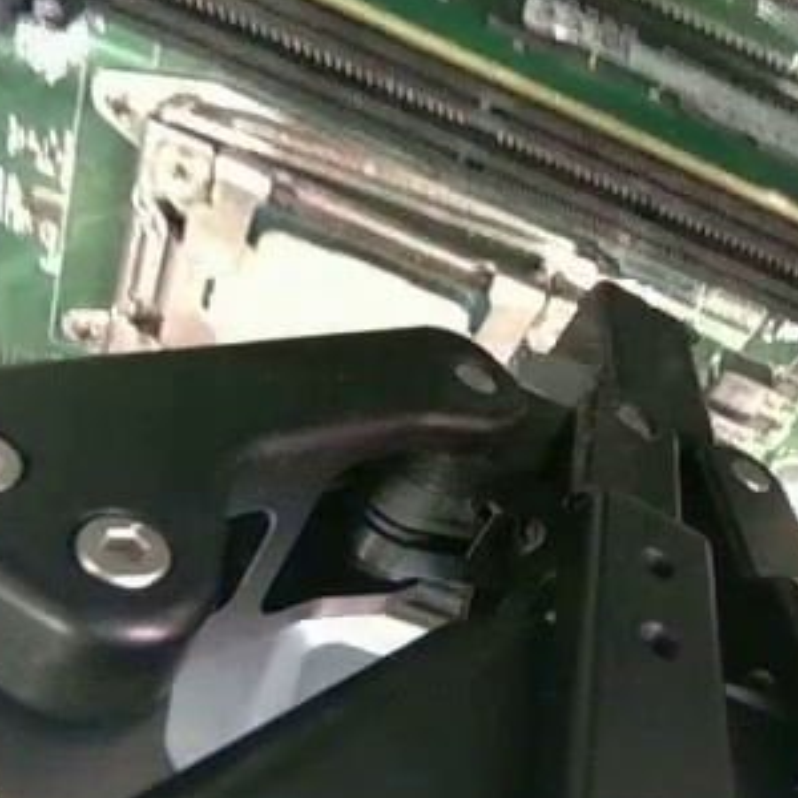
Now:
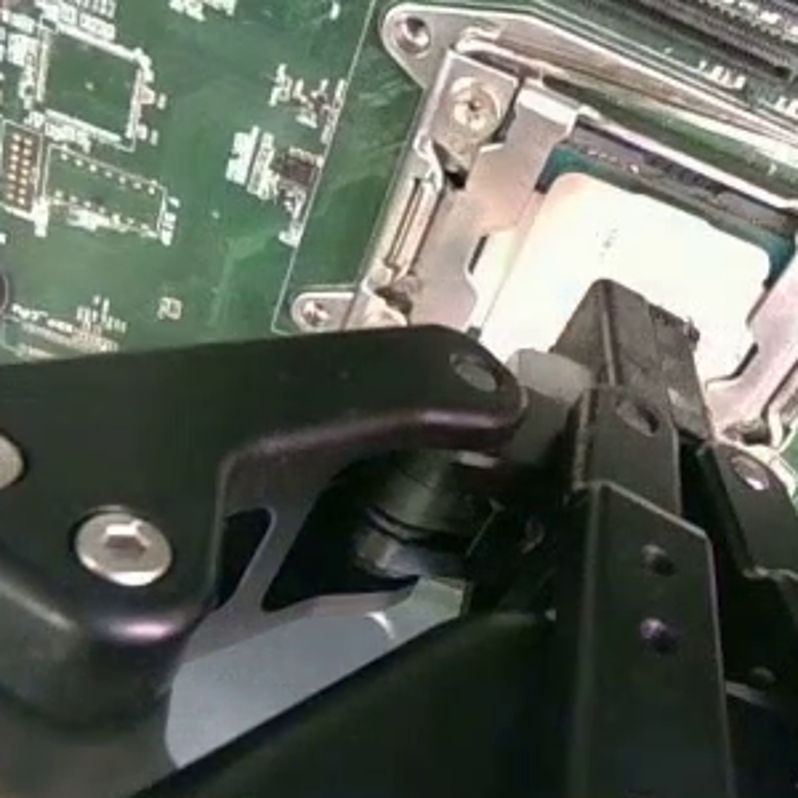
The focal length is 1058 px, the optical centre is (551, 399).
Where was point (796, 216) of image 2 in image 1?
[488, 277]
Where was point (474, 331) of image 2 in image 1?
hidden
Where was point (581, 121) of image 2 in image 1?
[279, 185]
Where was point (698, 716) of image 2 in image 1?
on the gripper
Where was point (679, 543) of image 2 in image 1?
on the gripper
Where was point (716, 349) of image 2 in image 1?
hidden
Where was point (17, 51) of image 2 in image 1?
out of view
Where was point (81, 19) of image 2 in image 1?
out of view
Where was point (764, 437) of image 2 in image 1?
hidden
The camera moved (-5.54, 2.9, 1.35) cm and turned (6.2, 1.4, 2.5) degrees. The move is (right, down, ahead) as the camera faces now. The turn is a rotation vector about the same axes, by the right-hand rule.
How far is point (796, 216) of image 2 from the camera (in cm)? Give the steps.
Same point in image 1: (488, 277)
Lens distortion: small
With the camera's turn undone = (488, 277) rotated by (-6.2, -1.4, -2.5) degrees = (460, 395)
Disparity in x = 460 − 796 = -336 px
Pixels from centre = 460 − 551 = -91 px
Depth = (focal length × move right − pixels from centre × move ahead) / disparity = (1058 × (-5.54) − (-91) × 1.35) / (-336) = (-5861.32 − (-122.85)) / (-336) = -5738.47 / (-336) = 17.1 cm
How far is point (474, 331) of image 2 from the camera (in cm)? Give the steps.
Same point in image 1: hidden, so can't triangulate
Depth by eye ≈ 18.6 cm
